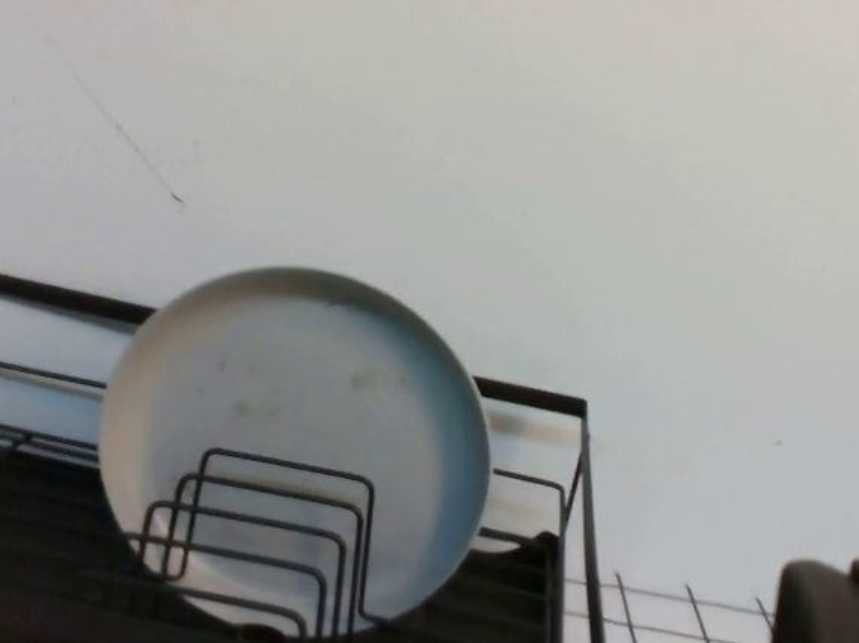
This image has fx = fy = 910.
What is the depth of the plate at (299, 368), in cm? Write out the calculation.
Actual size ≈ 19.0 cm
Edge pixels: (105, 414), (487, 487)
Size in pixels = √((487 − 105)² + (487 − 414)²) = 389 px
Distance from the camera = focal length × actual size ÷ size in pixels = 910 × 19.0 ÷ 389 = 44.4 cm
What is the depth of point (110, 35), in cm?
52.3
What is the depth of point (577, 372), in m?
0.546
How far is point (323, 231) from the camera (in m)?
0.535
